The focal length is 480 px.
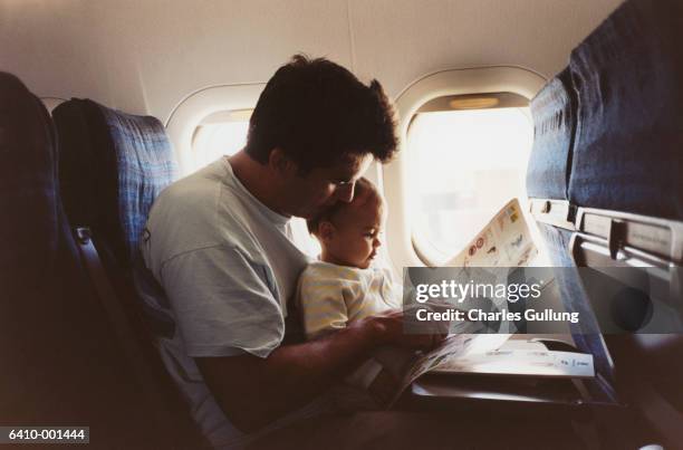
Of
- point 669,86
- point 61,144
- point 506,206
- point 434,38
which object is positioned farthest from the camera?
point 434,38

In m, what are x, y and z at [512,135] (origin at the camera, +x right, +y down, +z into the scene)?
(0.60, -0.31, 1.67)

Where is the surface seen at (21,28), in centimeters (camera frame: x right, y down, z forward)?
(-107, -66, 161)

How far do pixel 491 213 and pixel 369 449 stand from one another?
41.3 inches

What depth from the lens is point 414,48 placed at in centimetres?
148

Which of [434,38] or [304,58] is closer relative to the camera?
[304,58]

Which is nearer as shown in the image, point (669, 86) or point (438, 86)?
point (669, 86)

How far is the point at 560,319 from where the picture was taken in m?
1.40

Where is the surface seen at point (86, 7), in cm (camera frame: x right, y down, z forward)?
(-82, -70, 154)

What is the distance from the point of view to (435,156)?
1.71 metres

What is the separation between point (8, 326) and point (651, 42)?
0.98 meters

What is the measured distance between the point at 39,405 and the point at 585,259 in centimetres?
98

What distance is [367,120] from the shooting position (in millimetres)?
1059

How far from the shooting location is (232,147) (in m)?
1.79

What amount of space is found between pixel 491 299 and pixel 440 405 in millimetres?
323

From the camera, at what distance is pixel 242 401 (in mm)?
852

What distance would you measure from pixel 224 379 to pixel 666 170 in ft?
2.39

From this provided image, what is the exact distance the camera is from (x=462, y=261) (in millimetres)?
1255

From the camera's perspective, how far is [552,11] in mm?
1393

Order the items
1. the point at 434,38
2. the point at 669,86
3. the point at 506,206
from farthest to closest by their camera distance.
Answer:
the point at 434,38, the point at 506,206, the point at 669,86

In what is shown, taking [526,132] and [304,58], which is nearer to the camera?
[304,58]

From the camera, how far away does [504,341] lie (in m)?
1.09

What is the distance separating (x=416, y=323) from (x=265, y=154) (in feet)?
1.61
